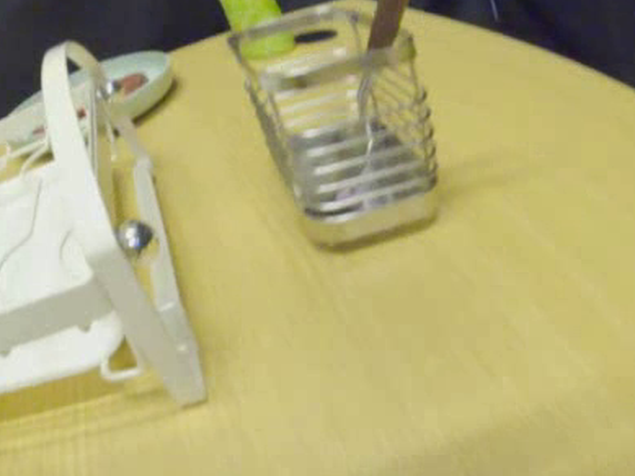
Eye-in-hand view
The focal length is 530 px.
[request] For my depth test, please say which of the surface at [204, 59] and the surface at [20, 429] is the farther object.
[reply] The surface at [204, 59].
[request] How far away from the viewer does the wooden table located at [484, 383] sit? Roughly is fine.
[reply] Approximately 18cm.
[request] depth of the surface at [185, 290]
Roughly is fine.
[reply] Approximately 24cm.
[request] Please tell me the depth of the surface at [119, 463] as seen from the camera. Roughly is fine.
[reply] Approximately 16cm.
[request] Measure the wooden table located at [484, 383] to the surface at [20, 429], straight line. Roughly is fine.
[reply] Approximately 19cm.
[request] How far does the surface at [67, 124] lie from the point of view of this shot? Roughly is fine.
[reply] Approximately 15cm.
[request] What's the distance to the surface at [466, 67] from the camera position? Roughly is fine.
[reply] Approximately 42cm.
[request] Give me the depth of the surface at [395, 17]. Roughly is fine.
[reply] Approximately 21cm.
